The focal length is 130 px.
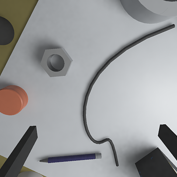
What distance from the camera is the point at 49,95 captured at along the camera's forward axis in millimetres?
226

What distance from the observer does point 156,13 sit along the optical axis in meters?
0.149

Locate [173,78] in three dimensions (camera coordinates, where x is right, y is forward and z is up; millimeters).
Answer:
(139, 218, 17)

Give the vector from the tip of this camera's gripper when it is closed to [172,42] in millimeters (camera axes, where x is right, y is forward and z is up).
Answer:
(119, 90, 105)

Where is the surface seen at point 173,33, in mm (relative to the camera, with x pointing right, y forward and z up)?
(127, 199, 82)

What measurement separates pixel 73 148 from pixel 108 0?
252 mm

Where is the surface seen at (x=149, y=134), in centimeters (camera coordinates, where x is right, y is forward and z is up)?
(11.4, 24.8, -8.6)

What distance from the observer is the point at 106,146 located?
0.256 metres

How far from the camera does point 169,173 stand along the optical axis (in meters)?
0.208

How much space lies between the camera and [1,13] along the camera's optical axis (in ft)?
0.637

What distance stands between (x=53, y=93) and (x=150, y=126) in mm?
183

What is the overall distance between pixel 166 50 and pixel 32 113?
9.51 inches

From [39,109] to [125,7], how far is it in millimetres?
205

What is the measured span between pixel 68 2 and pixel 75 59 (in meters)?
0.078

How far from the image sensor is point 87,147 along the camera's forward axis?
0.256 meters

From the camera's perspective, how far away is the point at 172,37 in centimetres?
20.1

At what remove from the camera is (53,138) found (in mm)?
250

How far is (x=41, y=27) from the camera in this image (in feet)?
0.646

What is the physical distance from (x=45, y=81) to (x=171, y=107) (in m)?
0.221
